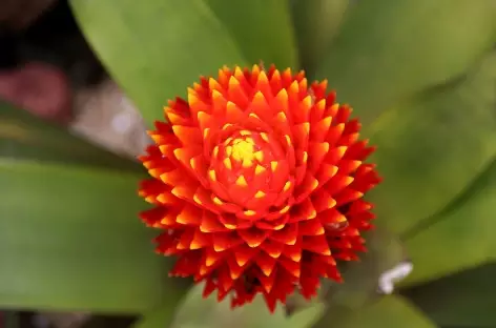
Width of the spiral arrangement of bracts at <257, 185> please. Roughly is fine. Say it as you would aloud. seven centimetres
